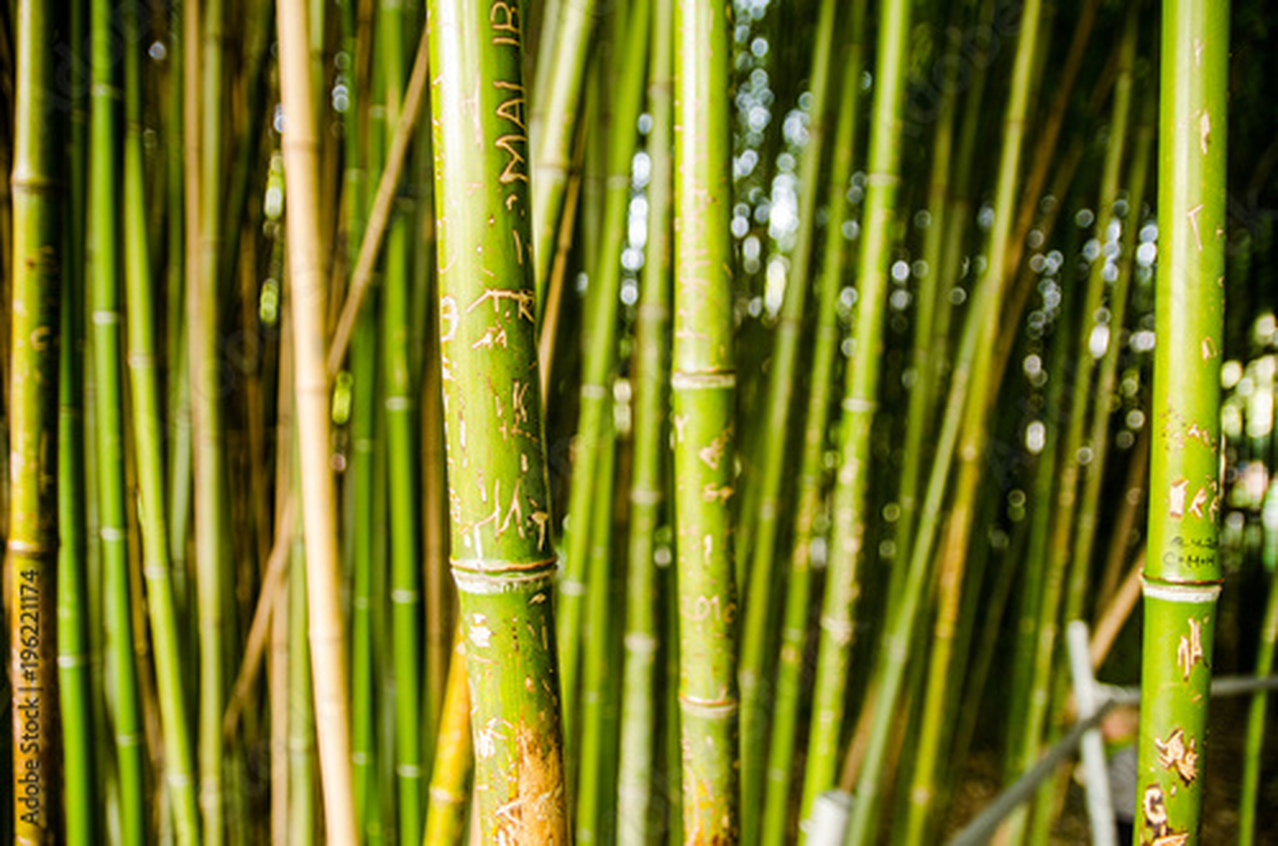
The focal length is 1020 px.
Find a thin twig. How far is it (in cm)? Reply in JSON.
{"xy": [382, 208], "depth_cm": 143.1}
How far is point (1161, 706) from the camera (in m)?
1.107
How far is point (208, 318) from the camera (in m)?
1.519
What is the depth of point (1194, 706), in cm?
110.5
